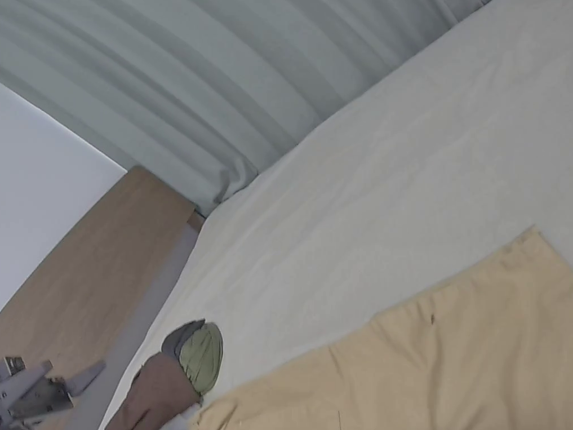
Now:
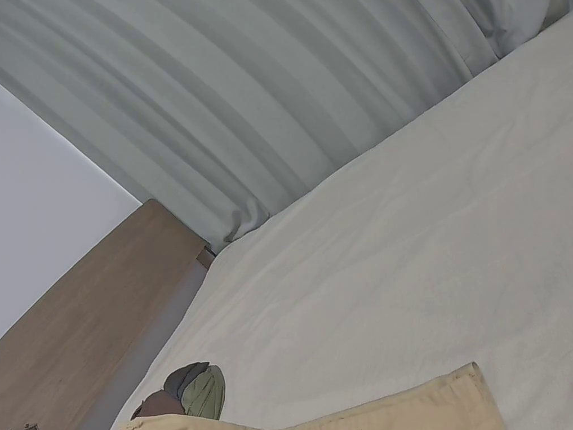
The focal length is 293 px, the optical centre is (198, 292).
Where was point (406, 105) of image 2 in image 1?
[392, 52]
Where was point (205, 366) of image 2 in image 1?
[201, 323]
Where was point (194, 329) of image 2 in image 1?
[189, 289]
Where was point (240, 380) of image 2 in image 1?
[237, 332]
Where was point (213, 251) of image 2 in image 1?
[203, 213]
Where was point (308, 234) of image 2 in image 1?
[298, 185]
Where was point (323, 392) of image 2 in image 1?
[321, 333]
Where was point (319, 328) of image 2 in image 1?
[313, 272]
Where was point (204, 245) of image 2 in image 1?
[194, 208]
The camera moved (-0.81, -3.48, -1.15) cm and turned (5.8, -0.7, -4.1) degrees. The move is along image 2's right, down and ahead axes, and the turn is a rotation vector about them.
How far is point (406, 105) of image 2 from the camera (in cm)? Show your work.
In image 1: (392, 52)
Lens distortion: too large to triangulate
Depth ≈ 76.1 cm
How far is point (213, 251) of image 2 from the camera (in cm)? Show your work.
In image 1: (203, 213)
Lens distortion: small
Corrected for the turn = (203, 213) rotated by (-5.8, 0.7, 4.1) degrees = (211, 245)
Disparity in y = 245 − 251 = -6 px, too small to triangulate
Depth ≈ 153.6 cm
